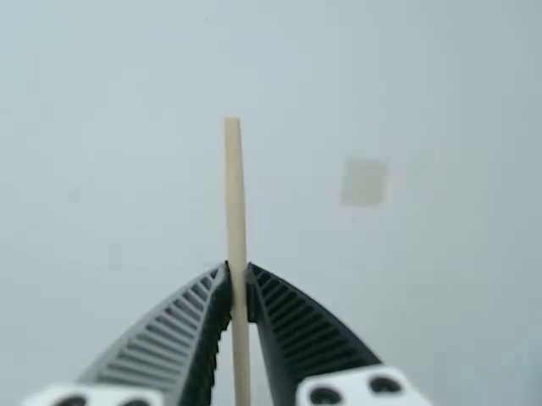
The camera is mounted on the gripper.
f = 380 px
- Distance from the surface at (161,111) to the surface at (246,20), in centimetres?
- About 11.5 cm, straight-line.
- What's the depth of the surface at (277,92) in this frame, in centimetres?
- It's roughly 37.2 cm from the lens.
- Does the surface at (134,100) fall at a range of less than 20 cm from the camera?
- No.
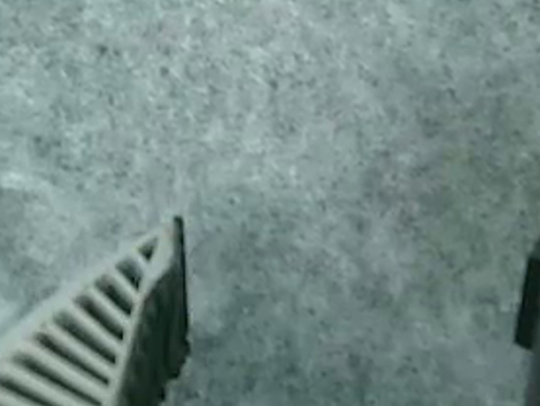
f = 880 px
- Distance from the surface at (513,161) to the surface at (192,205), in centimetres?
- About 5.4 cm, straight-line.
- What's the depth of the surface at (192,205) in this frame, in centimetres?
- It's roughly 13.6 cm from the lens.
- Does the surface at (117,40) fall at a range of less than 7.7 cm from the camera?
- No.
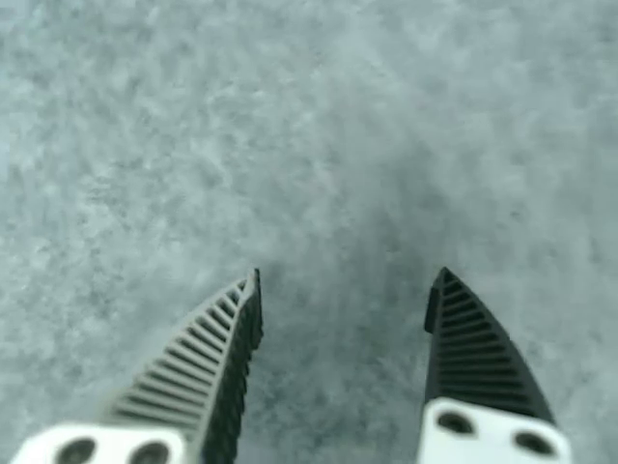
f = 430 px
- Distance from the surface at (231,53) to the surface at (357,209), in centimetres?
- About 5.5 cm, straight-line.
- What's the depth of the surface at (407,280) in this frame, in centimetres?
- It's roughly 13.1 cm from the lens.
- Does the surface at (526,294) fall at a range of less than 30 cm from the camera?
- Yes.
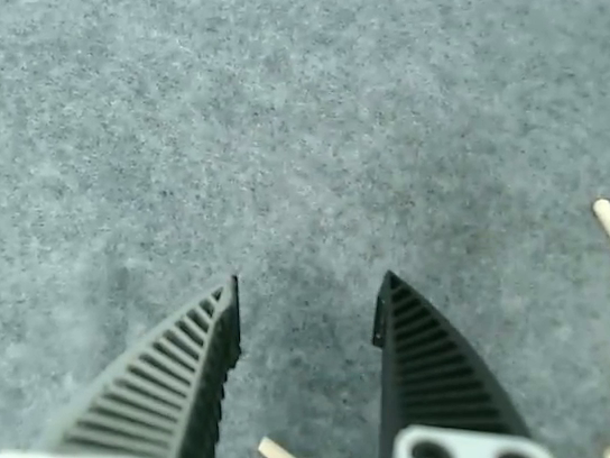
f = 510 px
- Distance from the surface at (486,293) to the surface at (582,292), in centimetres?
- About 3.2 cm, straight-line.
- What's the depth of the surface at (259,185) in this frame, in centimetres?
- It's roughly 15.9 cm from the lens.
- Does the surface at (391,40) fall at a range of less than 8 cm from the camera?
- No.
